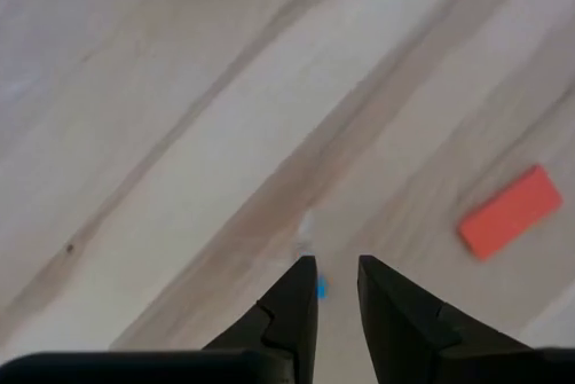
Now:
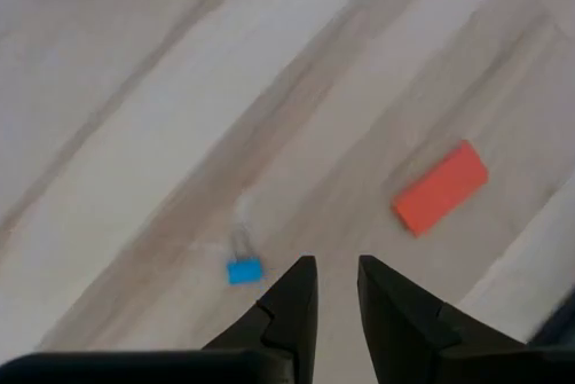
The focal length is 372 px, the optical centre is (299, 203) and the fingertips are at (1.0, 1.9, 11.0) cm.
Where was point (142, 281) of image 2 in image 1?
[208, 292]
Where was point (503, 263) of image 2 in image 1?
out of view
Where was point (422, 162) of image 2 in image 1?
[491, 185]
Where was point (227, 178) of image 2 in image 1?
[293, 196]
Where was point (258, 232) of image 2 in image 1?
[320, 250]
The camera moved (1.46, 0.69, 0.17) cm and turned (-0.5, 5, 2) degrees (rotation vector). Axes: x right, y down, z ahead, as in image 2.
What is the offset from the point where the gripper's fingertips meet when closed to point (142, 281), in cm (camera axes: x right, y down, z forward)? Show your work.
In image 1: (208, 292)
Lens distortion: small
Corrected for the turn = (208, 292) rotated by (0.5, -5, -2) degrees = (176, 295)
Parallax in x = 176 - 142 = 34 px
Pixels from centre = 176 - 299 = -123 px
Depth = (focal length * move right - pixels from centre * move ahead) / parallax = (372 * 1.46 - (-123) * 0.17) / 34 = (543.12 - (-20.91)) / 34 = 564.03 / 34 = 16.6 cm
Right of the camera = (x - centre x) * depth / focal length = (142 - 299) * 16.6 / 372 = -7.0 cm
Down from the camera = (y - centre y) * depth / focal length = (281 - 203) * 16.6 / 372 = 3.5 cm
Offset = (right, down, depth) - fingertips = (-7.0, 3.5, 16.6) - (1.0, 1.9, 11.0) = (-8.0, 1.6, 5.6) cm
Would closing now pinch that exact spot? no
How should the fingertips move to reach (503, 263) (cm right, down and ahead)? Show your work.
In image 1: out of view, so can't triangulate
Estimated depth ≈ 18.4 cm
Right of the camera = (x - centre x) * depth / focal length = (503 - 299) * 18.4 / 372 = 10.1 cm
Down from the camera = (y - centre y) * depth / focal length = (263 - 203) * 18.4 / 372 = 3.0 cm
Offset = (right, down, depth) - fingertips = (10.1, 3.0, 18.4) - (1.0, 1.9, 11.0) = (9.1, 1.1, 7.4) cm
Would closing now pinch that exact spot? no
